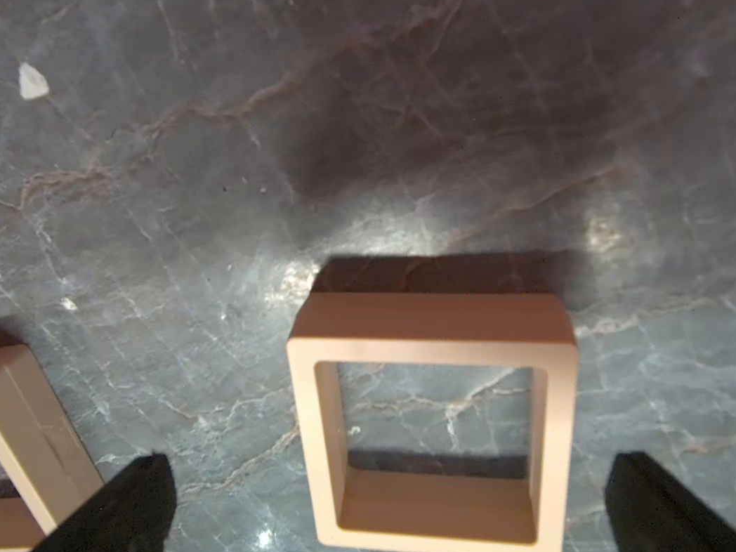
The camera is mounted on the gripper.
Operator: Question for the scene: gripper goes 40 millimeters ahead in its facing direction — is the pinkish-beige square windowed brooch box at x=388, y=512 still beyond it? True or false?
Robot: False
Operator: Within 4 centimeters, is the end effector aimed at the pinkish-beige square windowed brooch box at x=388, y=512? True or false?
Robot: False
